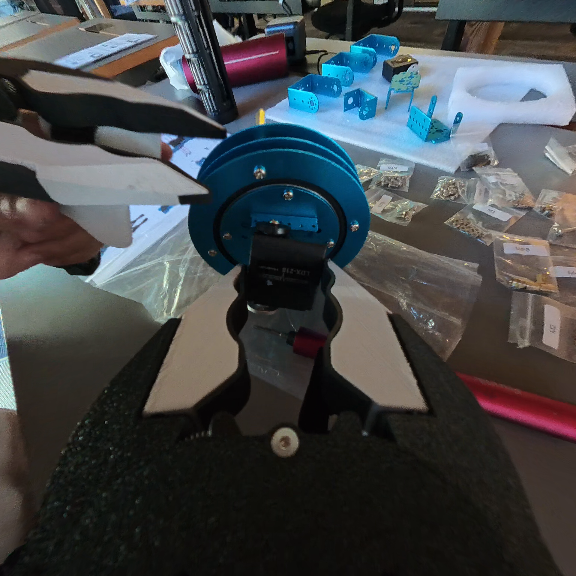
quick q: the black servo at (283, 274) farther from cam than the red screwdriver at (308, 340)? Return JSON. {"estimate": false}
quick q: the white foam sheet at (389, 136) farther from cam than the spot at pixel (328, 363)? Return JSON. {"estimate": true}
quick q: the spot at pixel (96, 107) farther from cam than the spot at pixel (103, 54)? Return JSON. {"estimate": false}
quick q: the spot at pixel (24, 13) farther from cam than the spot at pixel (391, 555)? Return JSON. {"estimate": true}
Between the red screwdriver at (308, 340) and the white foam sheet at (389, 136), how far is it, in centimetres? Roughly is fine. Return JSON. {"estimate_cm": 29}
